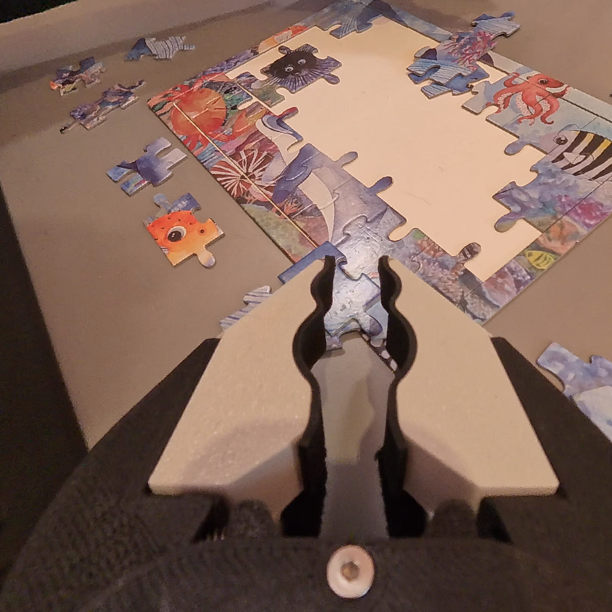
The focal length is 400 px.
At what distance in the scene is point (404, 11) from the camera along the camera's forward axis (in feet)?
1.06

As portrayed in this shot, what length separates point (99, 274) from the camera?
0.808 ft

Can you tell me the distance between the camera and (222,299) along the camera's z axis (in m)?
0.22

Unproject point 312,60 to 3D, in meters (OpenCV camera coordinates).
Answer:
(0.007, -0.194, 0.310)

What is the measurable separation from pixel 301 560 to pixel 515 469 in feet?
0.12

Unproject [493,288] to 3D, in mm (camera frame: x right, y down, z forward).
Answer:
(93, -9, 182)

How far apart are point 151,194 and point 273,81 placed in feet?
0.43

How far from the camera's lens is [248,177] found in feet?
0.86

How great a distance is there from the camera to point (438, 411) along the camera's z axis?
73mm

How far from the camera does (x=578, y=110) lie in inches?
8.89

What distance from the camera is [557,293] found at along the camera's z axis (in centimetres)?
17.4

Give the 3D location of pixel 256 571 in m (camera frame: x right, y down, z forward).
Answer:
(-0.006, 0.033, 0.051)

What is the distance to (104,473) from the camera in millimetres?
70

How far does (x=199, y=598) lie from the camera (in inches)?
1.95
